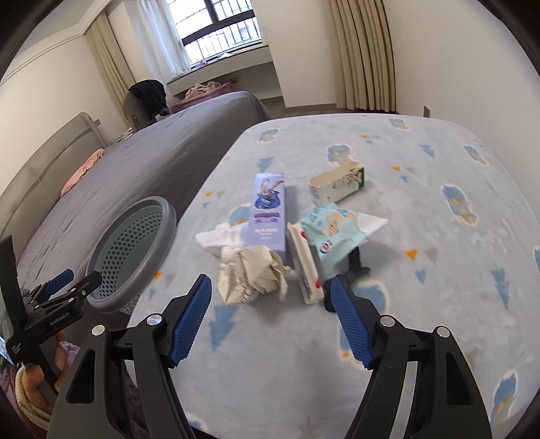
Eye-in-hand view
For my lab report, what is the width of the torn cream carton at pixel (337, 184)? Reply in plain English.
Roughly 1.7in.
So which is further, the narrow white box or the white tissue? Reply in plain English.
It would be the white tissue.
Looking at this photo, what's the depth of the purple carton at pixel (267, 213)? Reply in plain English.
10.0in.
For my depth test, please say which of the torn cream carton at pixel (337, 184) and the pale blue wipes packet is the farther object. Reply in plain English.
The farther one is the torn cream carton.
